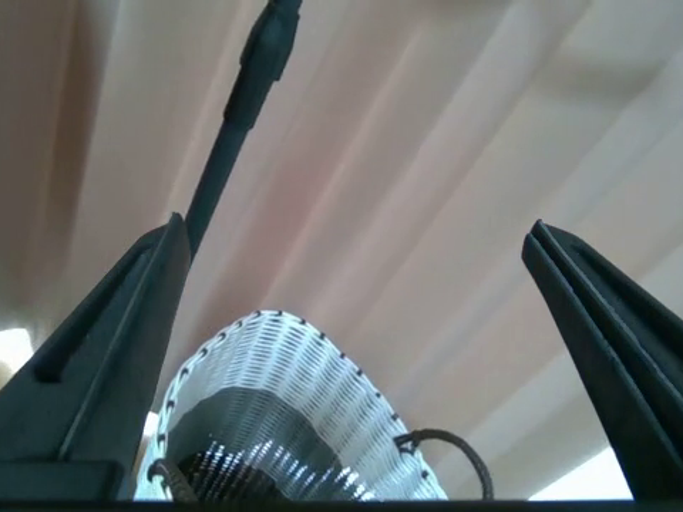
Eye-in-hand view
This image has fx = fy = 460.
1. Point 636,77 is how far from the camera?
50.3 cm
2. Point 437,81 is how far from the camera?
50.8 cm
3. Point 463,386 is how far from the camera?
75.8 cm
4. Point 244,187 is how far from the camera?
60.0 cm
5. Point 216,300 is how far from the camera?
71.2 cm
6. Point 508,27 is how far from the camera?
47.6 cm
